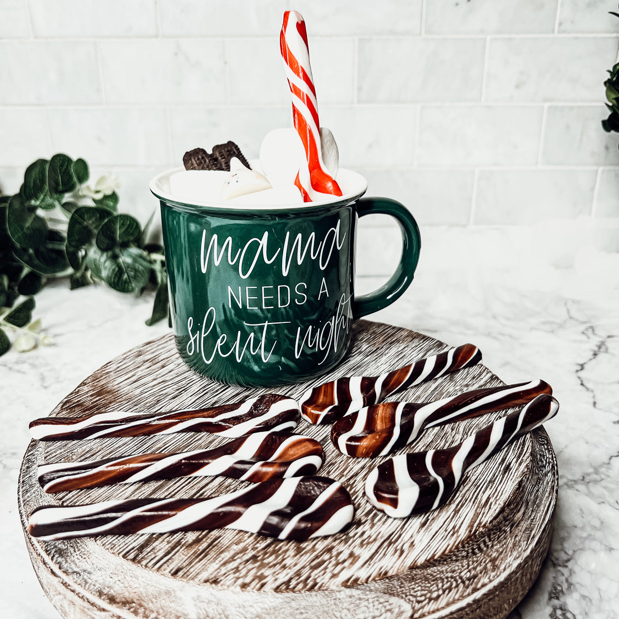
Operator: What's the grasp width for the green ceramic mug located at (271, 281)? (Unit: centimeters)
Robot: 8.1 cm.
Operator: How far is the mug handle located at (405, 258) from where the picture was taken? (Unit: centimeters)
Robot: 45.9 cm.
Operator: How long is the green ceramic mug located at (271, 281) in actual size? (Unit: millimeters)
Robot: 113 mm.
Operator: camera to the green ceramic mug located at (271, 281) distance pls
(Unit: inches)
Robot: 15.9 in.
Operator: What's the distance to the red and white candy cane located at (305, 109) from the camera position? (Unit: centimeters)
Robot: 40.2 cm.
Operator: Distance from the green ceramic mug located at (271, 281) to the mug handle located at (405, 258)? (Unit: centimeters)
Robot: 8.7 cm.
